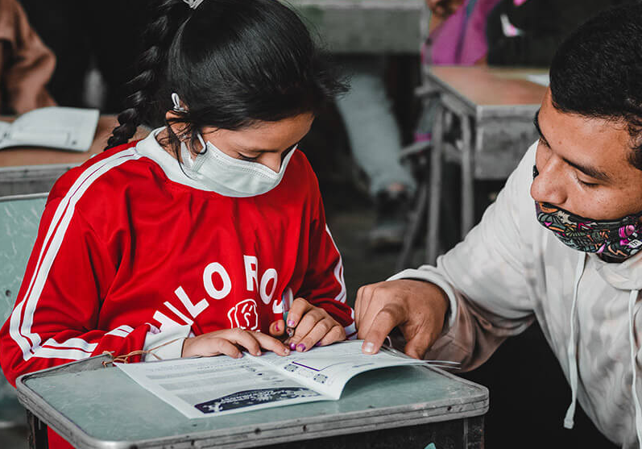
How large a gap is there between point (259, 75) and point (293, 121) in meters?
0.08

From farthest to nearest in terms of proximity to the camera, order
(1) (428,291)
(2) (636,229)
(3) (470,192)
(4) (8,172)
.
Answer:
(3) (470,192), (4) (8,172), (1) (428,291), (2) (636,229)

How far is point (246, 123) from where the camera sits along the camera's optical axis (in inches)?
52.2

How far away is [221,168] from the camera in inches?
54.0

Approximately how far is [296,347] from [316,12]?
107 inches

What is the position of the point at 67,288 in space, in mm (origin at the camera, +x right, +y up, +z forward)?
(-371, -93, 1304)

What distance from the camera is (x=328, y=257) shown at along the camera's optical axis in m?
1.62

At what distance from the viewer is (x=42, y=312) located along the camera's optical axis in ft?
4.20

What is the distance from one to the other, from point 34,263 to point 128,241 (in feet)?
0.46

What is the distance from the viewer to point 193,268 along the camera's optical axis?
1.41 metres

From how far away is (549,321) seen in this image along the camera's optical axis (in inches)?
60.8

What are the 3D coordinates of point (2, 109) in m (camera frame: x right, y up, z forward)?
(-1.01, 0.36, 2.81)

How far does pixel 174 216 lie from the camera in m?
1.40

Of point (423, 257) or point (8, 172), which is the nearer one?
point (8, 172)

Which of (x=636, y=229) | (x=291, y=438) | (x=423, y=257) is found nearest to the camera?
(x=291, y=438)

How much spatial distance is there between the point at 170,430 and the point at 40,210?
2.69 ft

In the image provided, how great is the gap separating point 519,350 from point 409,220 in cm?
219

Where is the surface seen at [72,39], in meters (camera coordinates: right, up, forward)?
(-1.07, 0.80, 3.83)

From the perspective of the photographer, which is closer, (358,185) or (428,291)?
(428,291)

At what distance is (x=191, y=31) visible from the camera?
4.57ft

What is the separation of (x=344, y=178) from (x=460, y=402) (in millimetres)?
4273

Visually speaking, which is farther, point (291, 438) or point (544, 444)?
point (544, 444)

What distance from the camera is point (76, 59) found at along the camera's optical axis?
12.8 ft
